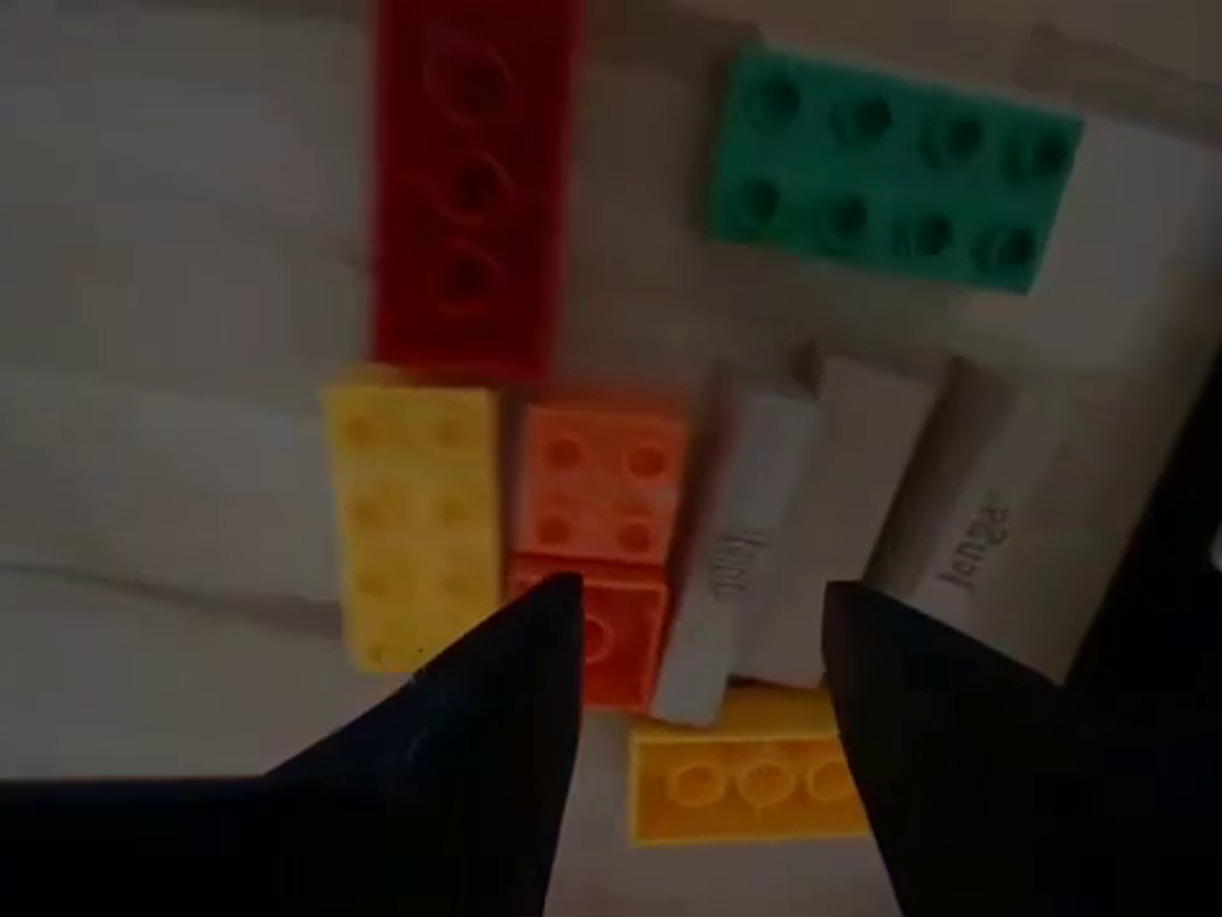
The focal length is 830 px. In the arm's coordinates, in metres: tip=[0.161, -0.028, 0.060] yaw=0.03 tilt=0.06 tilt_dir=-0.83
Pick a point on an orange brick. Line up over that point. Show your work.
Orange brick: at (604, 485)
Where the gripper would land: (679, 445)
Offset right in the image ≈ -0.014 m
Offset up in the image ≈ -0.007 m
Image right, in the arm's axes = (cos(yaw), sin(yaw)) = (cos(0.03), sin(0.03)) = (1.000, 0.030)
Image up, in the arm's axes = (-sin(yaw), cos(yaw)) = (-0.030, 1.000)
Move = offset right · image right + offset up · image up = -0.014 · (1.000, 0.030) + (-0.007) · (-0.030, 1.000) = (-0.014, -0.007) m
Target = tip + move = (0.161, -0.028) + (-0.014, -0.007) = (0.147, -0.035) m
Length of the move = √((-0.014)² + (-0.007)²) = 0.016 m
Lined up before the move (within 0.02 m)? 0.016 < 0.02, so yes
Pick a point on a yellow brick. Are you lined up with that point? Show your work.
Yellow brick: at (411, 513)
Where the gripper would land: (679, 445)
Offset right in the image ≈ -0.052 m
Offset up in the image ≈ -0.011 m
Image right, in the arm's axes = (cos(yaw), sin(yaw)) = (cos(0.03), sin(0.03)) = (1.000, 0.030)
Image up, in the arm's axes = (-sin(yaw), cos(yaw)) = (-0.030, 1.000)
Move = offset right · image right + offset up · image up = -0.052 · (1.000, 0.030) + (-0.011) · (-0.030, 1.000) = (-0.052, -0.013) m
Target = tip + move = (0.161, -0.028) + (-0.052, -0.013) = (0.109, -0.041) m
Length of the move = √((-0.052)² + (-0.013)²) = 0.054 m
Lined up (within 0.02 m)? 0.054 ≥ 0.02, so no
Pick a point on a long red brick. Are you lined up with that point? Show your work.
Long red brick: at (477, 179)
Where the gripper would land: (679, 445)
Offset right in the image ≈ -0.036 m
Offset up in the image ≈ 0.049 m
Image right, in the arm's axes = (cos(yaw), sin(yaw)) = (cos(0.03), sin(0.03)) = (1.000, 0.030)
Image up, in the arm's axes = (-sin(yaw), cos(yaw)) = (-0.030, 1.000)
Move = offset right · image right + offset up · image up = -0.036 · (1.000, 0.030) + 0.049 · (-0.030, 1.000) = (-0.037, 0.048) m
Target = tip + move = (0.161, -0.028) + (-0.037, 0.048) = (0.124, 0.020) m
Length of the move = √((-0.037)² + 0.048²) = 0.061 m
Lined up (within 0.02 m)? 0.061 ≥ 0.02, so no
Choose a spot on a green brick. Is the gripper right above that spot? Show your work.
Green brick: at (894, 164)
Where the gripper would land: (679, 445)
Offset right in the image ≈ 0.038 m
Offset up in the image ≈ 0.052 m
Image right, in the arm's axes = (cos(yaw), sin(yaw)) = (cos(0.03), sin(0.03)) = (1.000, 0.030)
Image up, in the arm's axes = (-sin(yaw), cos(yaw)) = (-0.030, 1.000)
Move = offset right · image right + offset up · image up = 0.038 · (1.000, 0.030) + 0.052 · (-0.030, 1.000) = (0.036, 0.053) m
Target = tip + move = (0.161, -0.028) + (0.036, 0.053) = (0.197, 0.025) m
Length of the move = √(0.036² + 0.053²) = 0.064 m
Lined up (within 0.02 m)? 0.064 ≥ 0.02, so no
